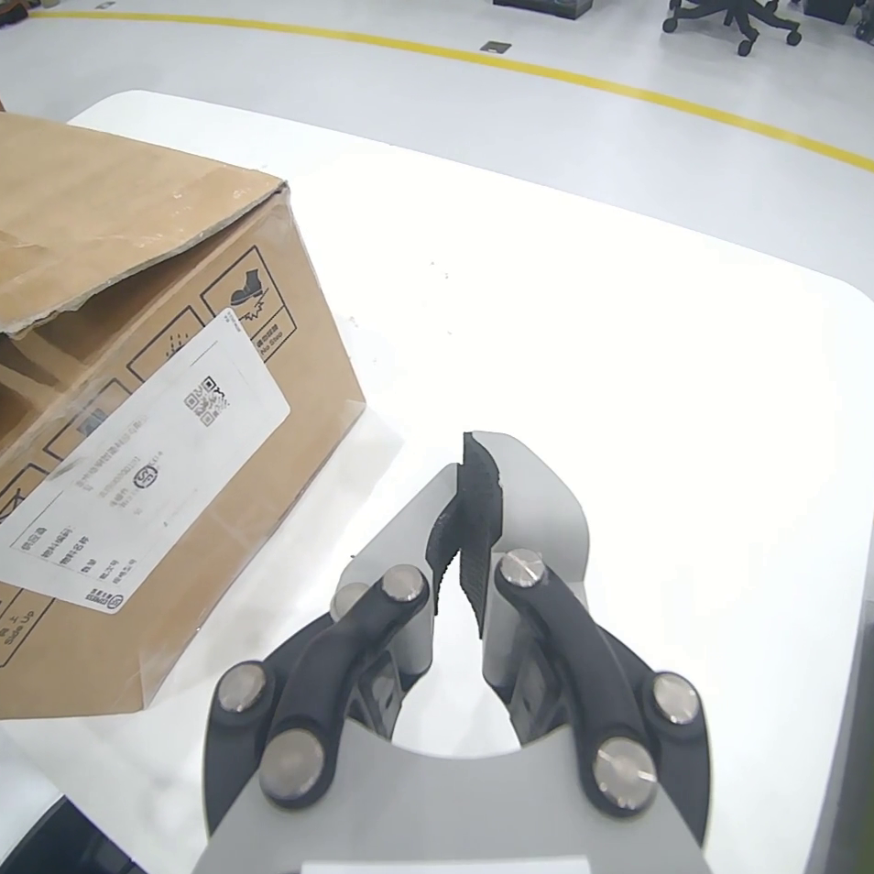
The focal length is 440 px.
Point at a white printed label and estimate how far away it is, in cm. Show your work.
Location: (128, 476)
Endpoints: (35, 591), (264, 362)
Span in pixels = √((264 − 35)² + (591 − 362)²) = 324 px
Real span ≈ 12.8 cm
Depth = focal length × real span / span in pixels = 440 × 12.8 / 324 = 17.4 cm
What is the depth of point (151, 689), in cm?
24.5
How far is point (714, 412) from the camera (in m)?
0.31
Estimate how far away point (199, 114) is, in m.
0.52
